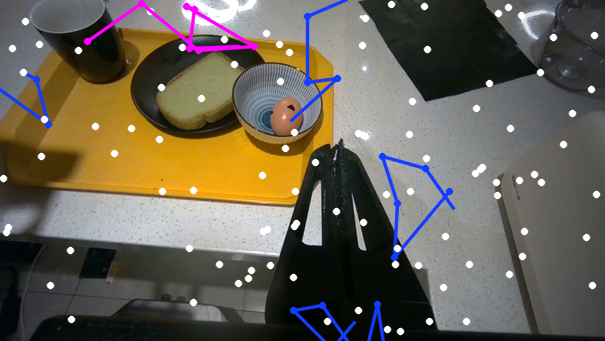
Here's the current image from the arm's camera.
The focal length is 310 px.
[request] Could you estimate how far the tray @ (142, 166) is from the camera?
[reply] 14.8 inches
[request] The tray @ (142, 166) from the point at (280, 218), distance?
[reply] 7.3 inches
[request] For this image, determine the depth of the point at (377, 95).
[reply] 18.1 inches
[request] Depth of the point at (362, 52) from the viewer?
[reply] 20.1 inches
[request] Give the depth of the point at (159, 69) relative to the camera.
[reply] 17.8 inches
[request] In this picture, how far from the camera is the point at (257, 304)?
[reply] 41.5 inches
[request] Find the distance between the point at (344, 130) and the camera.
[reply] 16.7 inches
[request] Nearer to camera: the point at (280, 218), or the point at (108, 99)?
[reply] the point at (280, 218)
